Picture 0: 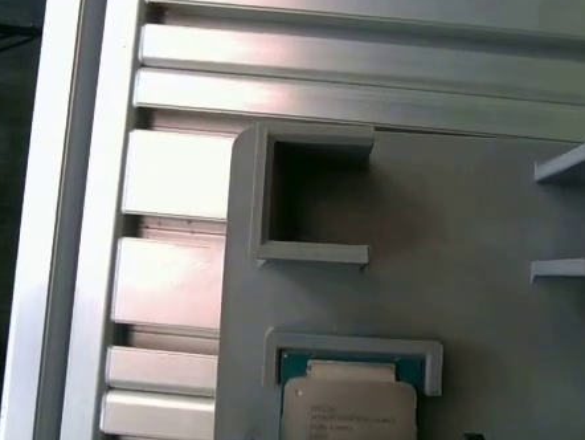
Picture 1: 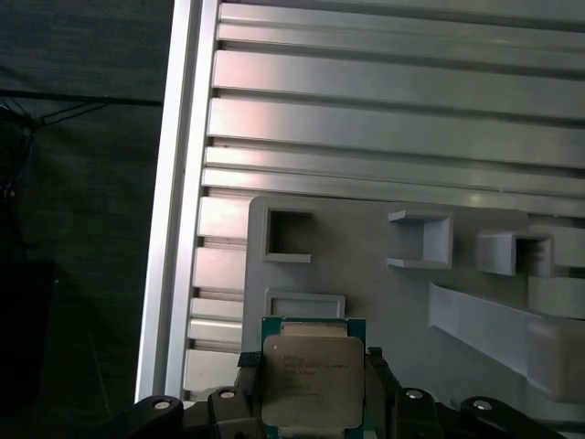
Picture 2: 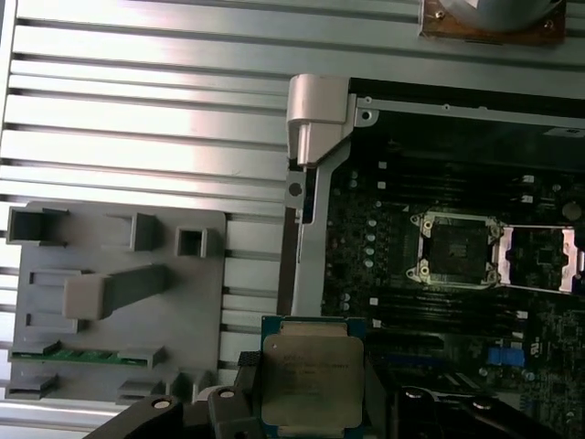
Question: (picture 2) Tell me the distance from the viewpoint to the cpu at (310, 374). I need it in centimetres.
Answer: 15 cm

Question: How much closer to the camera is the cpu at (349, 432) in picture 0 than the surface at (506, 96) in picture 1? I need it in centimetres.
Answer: 13 cm

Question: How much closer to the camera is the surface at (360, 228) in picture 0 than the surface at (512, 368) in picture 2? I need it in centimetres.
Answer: 18 cm

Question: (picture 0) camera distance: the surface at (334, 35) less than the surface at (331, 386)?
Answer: no

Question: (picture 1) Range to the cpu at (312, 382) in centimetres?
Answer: 15 cm

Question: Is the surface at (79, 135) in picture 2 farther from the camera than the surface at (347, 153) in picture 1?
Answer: yes

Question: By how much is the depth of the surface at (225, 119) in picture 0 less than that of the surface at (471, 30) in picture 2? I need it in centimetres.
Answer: 20 cm

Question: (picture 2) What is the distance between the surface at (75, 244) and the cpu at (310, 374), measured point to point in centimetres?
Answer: 34 cm

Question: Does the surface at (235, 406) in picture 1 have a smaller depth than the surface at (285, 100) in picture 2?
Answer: yes

